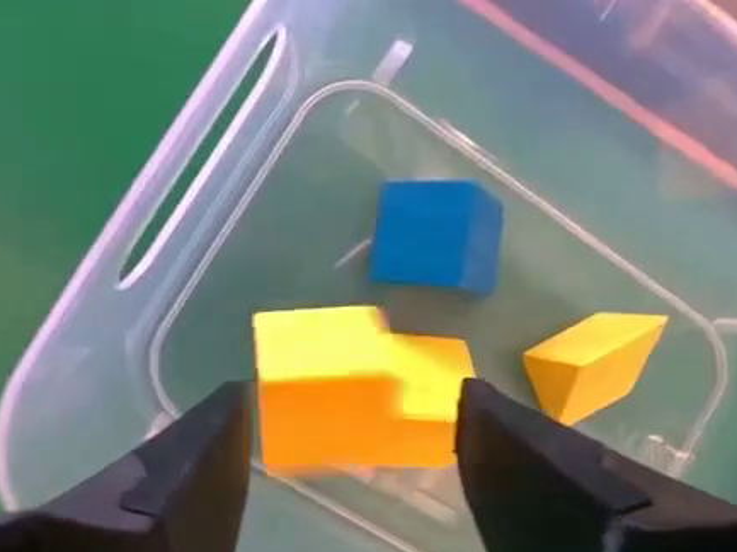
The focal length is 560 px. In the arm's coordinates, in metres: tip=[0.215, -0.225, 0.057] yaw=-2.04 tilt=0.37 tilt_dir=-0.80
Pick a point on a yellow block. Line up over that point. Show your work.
Yellow block: pixel (336, 401)
Going straight down, the gripper lands at: (342, 390)
Error right in the picture ≈ -0.001 m
Error up in the picture ≈ -0.003 m
Picture right, in the arm's axes = (cos(yaw), sin(yaw)) = (cos(-2.04), sin(-2.04)) = (-0.452, -0.892)
Picture up, in the arm's axes = (-sin(yaw), cos(yaw)) = (0.892, -0.452)
Move = error right · picture right + error up · picture up = -0.001 · (-0.452, -0.892) + (-0.003) · (0.892, -0.452) = (-0.002, 0.002) m
New position = tip + move = (0.215, -0.225) + (-0.002, 0.002) = (0.213, -0.223) m
Length of the move = √((-0.002)² + 0.002²) = 0.003 m
Lined up before the move (within 0.02 m)? 0.003 < 0.02, so yes
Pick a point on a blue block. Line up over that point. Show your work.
Blue block: pixel (434, 234)
Going straight down, the gripper lands at: (342, 390)
Error right in the picture ≈ 0.032 m
Error up in the picture ≈ 0.040 m
Picture right, in the arm's axes = (cos(yaw), sin(yaw)) = (cos(-2.04), sin(-2.04)) = (-0.452, -0.892)
Picture up, in the arm's axes = (-sin(yaw), cos(yaw)) = (0.892, -0.452)
Move = error right · picture right + error up · picture up = 0.032 · (-0.452, -0.892) + 0.040 · (0.892, -0.452) = (0.021, -0.047) m
New position = tip + move = (0.215, -0.225) + (0.021, -0.047) = (0.236, -0.272) m
Length of the move = √(0.021² + (-0.047)²) = 0.051 m
Lined up before the move (within 0.02 m)? 0.051 ≥ 0.02, so no
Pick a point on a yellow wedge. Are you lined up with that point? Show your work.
Yellow wedge: pixel (594, 362)
Going straight down, the gripper lands at: (342, 390)
Error right in the picture ≈ 0.081 m
Error up in the picture ≈ 0.003 m
Picture right, in the arm's axes = (cos(yaw), sin(yaw)) = (cos(-2.04), sin(-2.04)) = (-0.452, -0.892)
Picture up, in the arm's axes = (-sin(yaw), cos(yaw)) = (0.892, -0.452)
Move = error right · picture right + error up · picture up = 0.081 · (-0.452, -0.892) + 0.003 · (0.892, -0.452) = (-0.034, -0.074) m
New position = tip + move = (0.215, -0.225) + (-0.034, -0.074) = (0.181, -0.299) m
Length of the move = √((-0.034)² + (-0.074)²) = 0.081 m
Lined up (within 0.02 m)? 0.081 ≥ 0.02, so no
